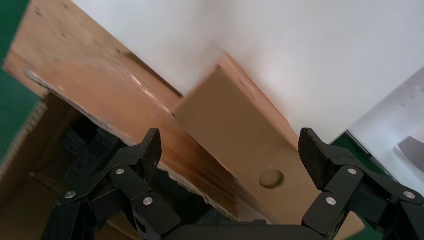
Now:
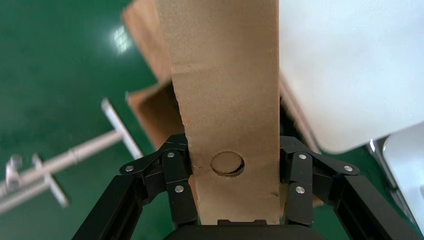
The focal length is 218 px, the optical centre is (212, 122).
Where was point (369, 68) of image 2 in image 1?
[298, 67]
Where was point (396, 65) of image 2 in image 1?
[328, 53]
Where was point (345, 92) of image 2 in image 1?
[281, 103]
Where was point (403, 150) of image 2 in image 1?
[366, 122]
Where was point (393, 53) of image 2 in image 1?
[319, 40]
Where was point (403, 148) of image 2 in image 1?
[365, 120]
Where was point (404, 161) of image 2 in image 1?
[371, 132]
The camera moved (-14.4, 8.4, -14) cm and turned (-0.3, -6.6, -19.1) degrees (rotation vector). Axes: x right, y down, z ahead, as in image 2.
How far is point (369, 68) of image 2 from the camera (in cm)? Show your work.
Match in image 1: (298, 67)
Lens distortion: small
With the camera's turn undone = (298, 67) rotated by (0.3, 6.6, 19.1) degrees = (343, 100)
Disparity in y = 100 - 68 = 32 px
Pixels from centre = 100 - 122 = -22 px
Depth = (focal length * move down - pixels from centre * move ahead) / disparity = (218 * 8.4 - (-22) * (-14)) / 32 = (1831.2 - 308) / 32 = 1523.2 / 32 = 47.6 cm
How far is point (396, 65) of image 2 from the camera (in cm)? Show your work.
Match in image 1: (328, 53)
Lens distortion: small
With the camera's turn undone = (328, 53) rotated by (0.3, 6.6, 19.1) degrees = (381, 96)
Disparity in y = 96 - 65 = 31 px
Pixels from centre = 96 - 122 = -26 px
Depth = (focal length * move down - pixels from centre * move ahead) / disparity = (218 * 8.4 - (-26) * (-14)) / 31 = (1831.2 - 364) / 31 = 1467.2 / 31 = 47.3 cm
